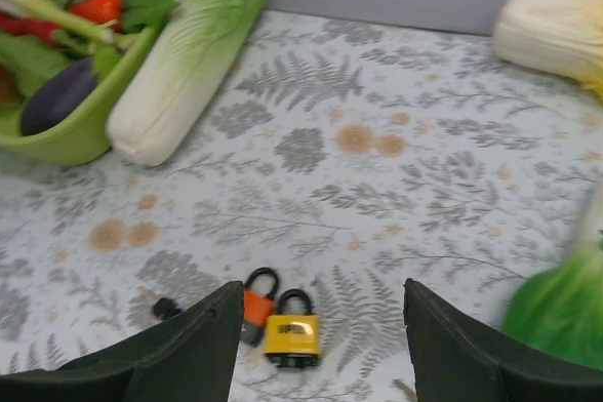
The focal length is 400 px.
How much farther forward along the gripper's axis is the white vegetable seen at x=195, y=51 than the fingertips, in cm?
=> ~35.5 cm
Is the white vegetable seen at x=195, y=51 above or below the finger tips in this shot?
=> above
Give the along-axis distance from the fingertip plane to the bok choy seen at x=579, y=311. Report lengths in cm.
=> ~6.5 cm
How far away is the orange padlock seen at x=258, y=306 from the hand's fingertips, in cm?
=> ~22.2 cm
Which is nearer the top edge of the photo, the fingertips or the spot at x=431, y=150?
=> the spot at x=431, y=150
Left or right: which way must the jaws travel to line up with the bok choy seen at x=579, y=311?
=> right
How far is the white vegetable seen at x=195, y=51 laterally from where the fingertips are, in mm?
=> 143 mm left
